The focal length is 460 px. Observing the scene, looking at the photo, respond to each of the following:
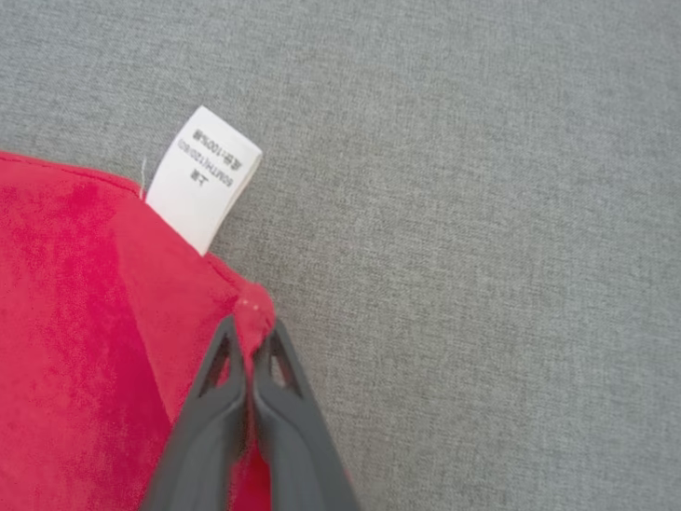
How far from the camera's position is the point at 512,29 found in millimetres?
211

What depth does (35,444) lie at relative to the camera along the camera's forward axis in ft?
0.393

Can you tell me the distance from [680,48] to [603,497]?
200mm

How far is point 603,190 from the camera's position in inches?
7.54

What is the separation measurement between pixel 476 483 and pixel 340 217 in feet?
0.315

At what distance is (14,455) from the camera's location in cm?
11.7

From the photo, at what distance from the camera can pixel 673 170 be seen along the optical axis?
0.204m

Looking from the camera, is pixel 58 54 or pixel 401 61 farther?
pixel 401 61

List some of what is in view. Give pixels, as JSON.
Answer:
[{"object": "white care label", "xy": [203, 178]}]

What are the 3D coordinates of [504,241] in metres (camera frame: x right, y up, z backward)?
(0.057, 0.005, -0.174)

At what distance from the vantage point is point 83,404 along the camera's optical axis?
4.96 inches

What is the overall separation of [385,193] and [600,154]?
0.298ft

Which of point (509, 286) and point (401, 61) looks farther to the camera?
point (401, 61)

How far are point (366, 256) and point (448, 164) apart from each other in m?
0.049

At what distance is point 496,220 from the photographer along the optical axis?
0.176 meters

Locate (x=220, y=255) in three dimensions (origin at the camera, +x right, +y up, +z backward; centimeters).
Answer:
(-4.0, 0.0, -14.9)

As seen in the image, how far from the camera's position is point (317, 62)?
183 millimetres
